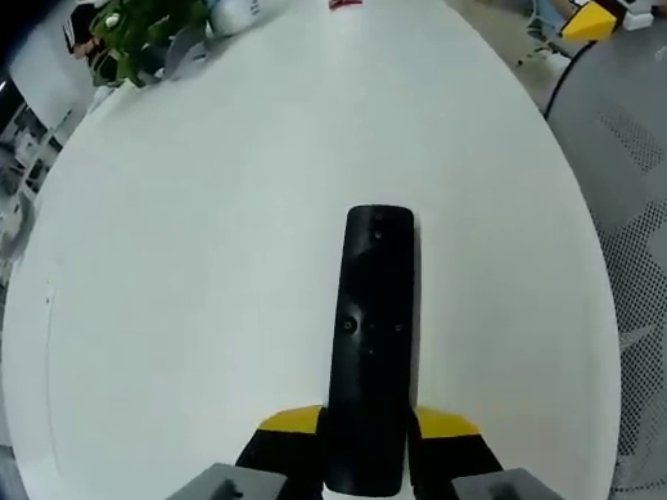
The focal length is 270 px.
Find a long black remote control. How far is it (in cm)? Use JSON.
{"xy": [365, 414], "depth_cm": 10.3}
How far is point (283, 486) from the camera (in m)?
0.052
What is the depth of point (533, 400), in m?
0.119
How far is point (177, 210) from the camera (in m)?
0.172
